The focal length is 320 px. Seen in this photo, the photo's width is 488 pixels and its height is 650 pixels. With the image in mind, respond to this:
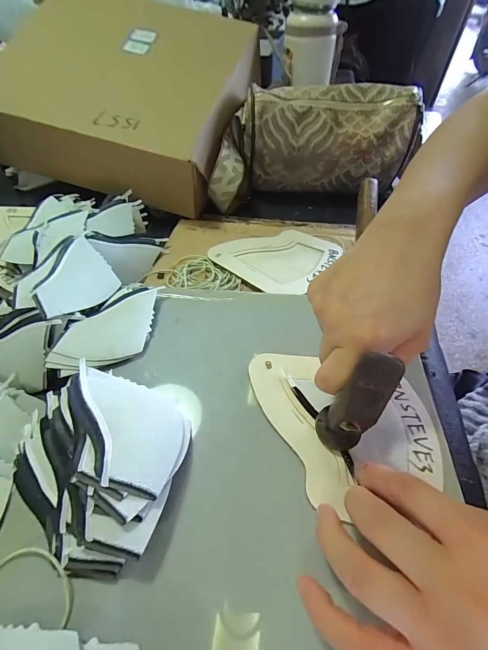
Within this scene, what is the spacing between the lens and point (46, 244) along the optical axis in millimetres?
325

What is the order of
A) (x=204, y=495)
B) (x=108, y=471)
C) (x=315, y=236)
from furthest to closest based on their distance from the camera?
1. (x=315, y=236)
2. (x=204, y=495)
3. (x=108, y=471)

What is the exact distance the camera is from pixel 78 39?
0.70 metres

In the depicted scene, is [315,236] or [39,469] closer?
[39,469]

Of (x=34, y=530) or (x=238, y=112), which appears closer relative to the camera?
(x=34, y=530)

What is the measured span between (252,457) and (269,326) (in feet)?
0.38

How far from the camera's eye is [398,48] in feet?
3.12

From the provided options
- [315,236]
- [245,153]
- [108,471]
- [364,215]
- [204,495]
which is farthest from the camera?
[245,153]

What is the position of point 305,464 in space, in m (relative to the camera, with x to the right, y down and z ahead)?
(0.042, 0.094, 0.213)

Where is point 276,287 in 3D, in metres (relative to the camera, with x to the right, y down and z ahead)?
(0.035, -0.041, 0.342)

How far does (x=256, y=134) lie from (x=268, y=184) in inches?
3.10

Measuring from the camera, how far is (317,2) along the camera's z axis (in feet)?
1.57

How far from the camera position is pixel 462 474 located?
0.778 ft

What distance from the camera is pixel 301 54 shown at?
0.53 metres

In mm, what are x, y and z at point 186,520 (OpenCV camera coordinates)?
(-35, 120, 195)

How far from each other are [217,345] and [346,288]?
12.4 centimetres

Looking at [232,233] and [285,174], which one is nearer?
[232,233]

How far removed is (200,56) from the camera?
22.46 inches

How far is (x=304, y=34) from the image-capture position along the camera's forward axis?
51.6 centimetres

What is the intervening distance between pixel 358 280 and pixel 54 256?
28.8 cm

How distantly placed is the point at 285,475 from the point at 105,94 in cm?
104.3

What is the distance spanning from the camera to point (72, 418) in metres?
0.21

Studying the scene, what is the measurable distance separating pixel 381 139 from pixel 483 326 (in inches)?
46.38
